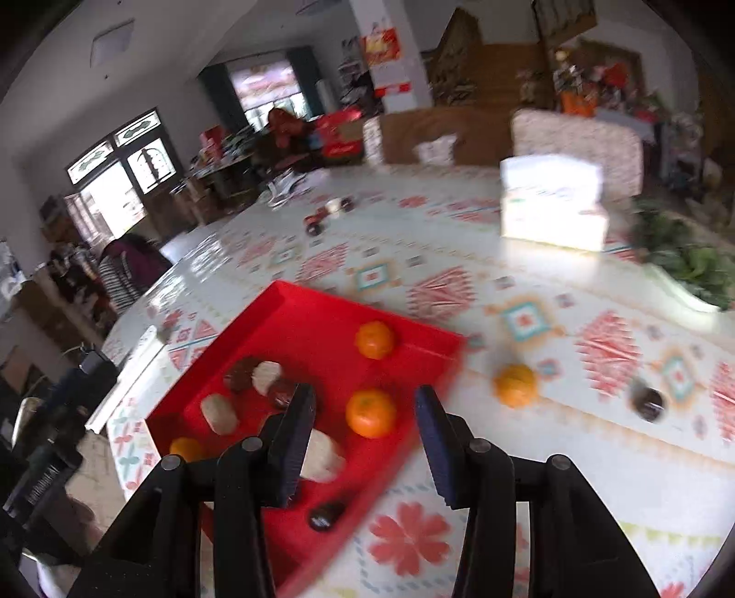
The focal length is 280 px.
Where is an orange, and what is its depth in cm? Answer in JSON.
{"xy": [371, 410], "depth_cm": 18.2}
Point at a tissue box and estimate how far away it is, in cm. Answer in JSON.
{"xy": [575, 229], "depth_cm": 25.6}
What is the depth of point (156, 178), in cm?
340.5
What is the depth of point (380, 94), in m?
1.962
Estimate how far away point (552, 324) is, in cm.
21.9
